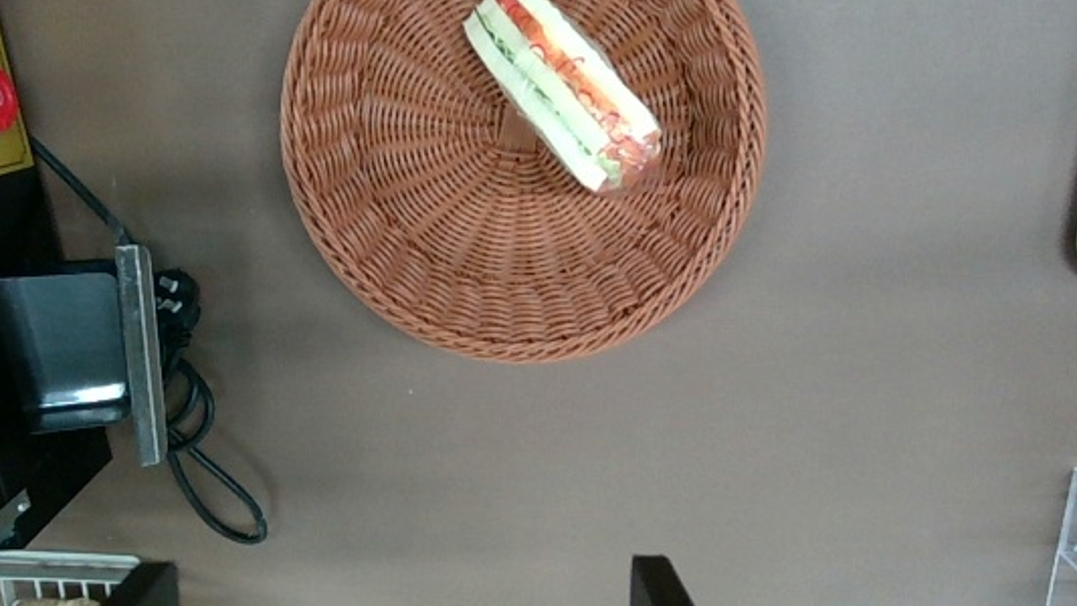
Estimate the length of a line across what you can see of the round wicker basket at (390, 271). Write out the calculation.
True size ≈ 28.9 cm
Edges: (281, 119), (764, 119)
Size in the image = 764 - 281 = 483 px
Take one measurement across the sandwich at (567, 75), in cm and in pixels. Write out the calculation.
True size ≈ 5.3 cm
Edges: (522, 114), (598, 50)
Size in the image = √((598 - 522)² + (114 - 50)²) = 99 px
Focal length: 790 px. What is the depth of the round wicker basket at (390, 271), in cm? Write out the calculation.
Depth = focal length × true size / size in the image = 790 × 28.9 / 483 = 47.3 cm
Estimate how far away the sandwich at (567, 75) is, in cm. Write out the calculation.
Depth = focal length × true size / size in the image = 790 × 5.3 / 99 = 42.3 cm
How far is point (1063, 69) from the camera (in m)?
0.50
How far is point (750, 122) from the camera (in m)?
0.46
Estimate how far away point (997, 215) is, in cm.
53.3
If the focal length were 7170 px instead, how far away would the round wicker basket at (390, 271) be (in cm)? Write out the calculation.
Depth = focal length × true size / size in the image = 7170 × 28.9 / 483 = 429.0 cm
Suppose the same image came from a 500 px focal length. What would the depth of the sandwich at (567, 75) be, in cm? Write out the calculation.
Depth = focal length × true size / size in the image = 500 × 5.3 / 99 = 26.8 cm
